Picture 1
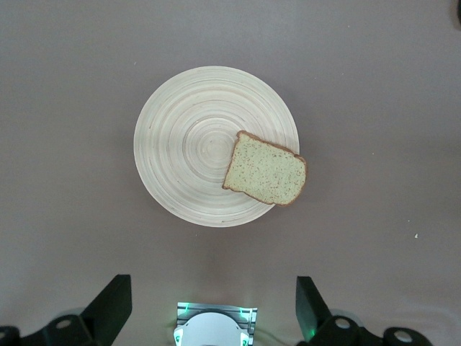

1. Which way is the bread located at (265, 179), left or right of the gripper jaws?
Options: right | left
right
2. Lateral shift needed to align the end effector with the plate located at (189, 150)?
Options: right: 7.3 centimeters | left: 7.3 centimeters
left: 7.3 centimeters
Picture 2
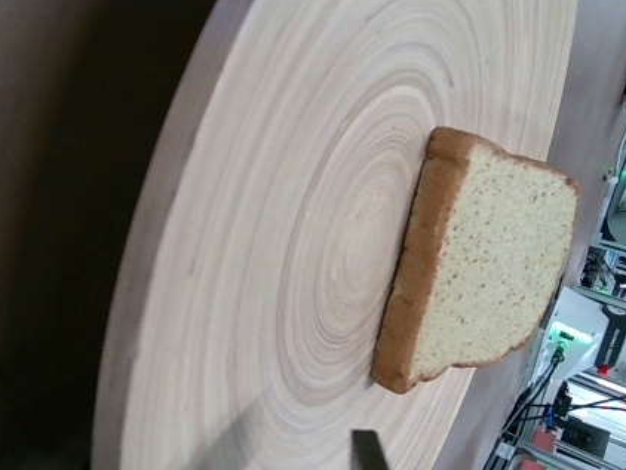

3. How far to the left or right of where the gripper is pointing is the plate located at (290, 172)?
Right: 1.3 centimeters
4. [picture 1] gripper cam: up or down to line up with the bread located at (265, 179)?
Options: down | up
up
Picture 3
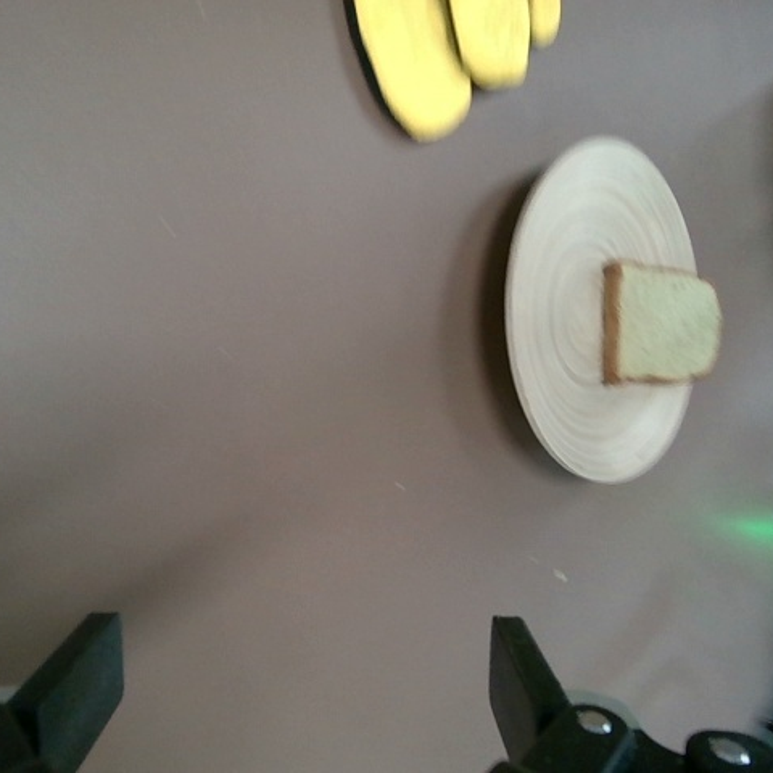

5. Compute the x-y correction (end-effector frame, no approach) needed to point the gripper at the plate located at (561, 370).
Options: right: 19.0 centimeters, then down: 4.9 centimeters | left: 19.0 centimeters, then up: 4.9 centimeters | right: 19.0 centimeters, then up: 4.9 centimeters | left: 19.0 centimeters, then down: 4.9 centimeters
right: 19.0 centimeters, then up: 4.9 centimeters
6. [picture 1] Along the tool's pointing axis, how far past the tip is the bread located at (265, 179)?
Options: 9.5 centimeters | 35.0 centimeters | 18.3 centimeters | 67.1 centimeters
35.0 centimeters
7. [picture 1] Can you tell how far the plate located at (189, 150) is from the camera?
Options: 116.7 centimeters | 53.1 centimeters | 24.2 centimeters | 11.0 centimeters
53.1 centimeters
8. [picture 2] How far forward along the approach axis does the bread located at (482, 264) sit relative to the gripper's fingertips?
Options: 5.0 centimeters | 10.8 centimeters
10.8 centimeters
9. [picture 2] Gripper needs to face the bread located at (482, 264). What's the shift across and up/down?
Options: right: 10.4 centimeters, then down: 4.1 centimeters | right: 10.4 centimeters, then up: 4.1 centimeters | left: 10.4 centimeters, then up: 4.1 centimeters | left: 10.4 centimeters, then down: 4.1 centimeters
right: 10.4 centimeters, then up: 4.1 centimeters
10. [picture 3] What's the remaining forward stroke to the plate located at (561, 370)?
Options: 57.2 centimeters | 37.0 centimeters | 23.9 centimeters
37.0 centimeters
